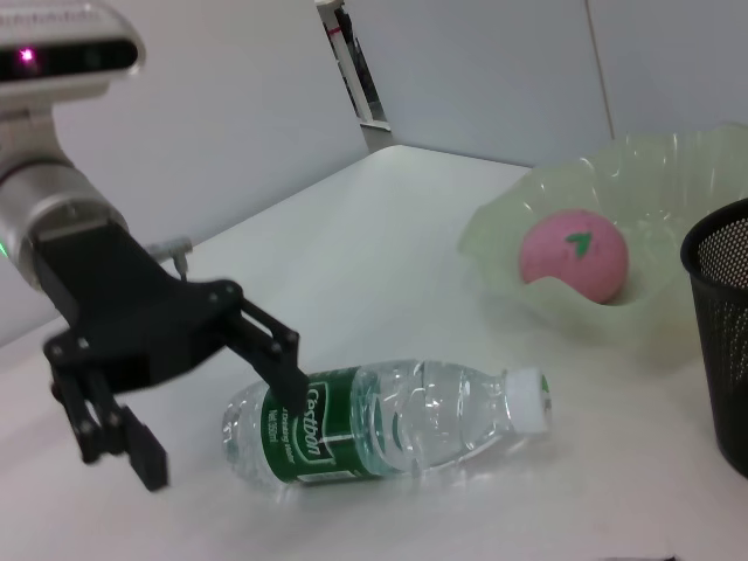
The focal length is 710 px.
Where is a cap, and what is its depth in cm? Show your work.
Position in the image: (528, 396)
Endpoints: (527, 368), (527, 433)
Apparent span = 433 - 368 = 65 px
Real span ~ 3.2 cm
Depth = focal length * real span / apparent span = 710 * 3.2 / 65 = 35.0 cm
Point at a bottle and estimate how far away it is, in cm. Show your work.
Position in the image: (382, 420)
Endpoints: (223, 433), (549, 406)
Apparent span = sqrt((549 - 223)**2 + (433 - 406)**2) = 327 px
Real span ~ 18.2 cm
Depth = focal length * real span / apparent span = 710 * 18.2 / 327 = 39.5 cm
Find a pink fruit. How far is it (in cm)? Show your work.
Position in the image: (575, 246)
Endpoints: (525, 237), (626, 266)
Apparent span = sqrt((626 - 525)**2 + (266 - 237)**2) = 105 px
Real span ~ 6.6 cm
Depth = focal length * real span / apparent span = 710 * 6.6 / 105 = 44.6 cm
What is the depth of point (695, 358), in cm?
39.8
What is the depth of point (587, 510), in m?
0.333
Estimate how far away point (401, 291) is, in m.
0.585
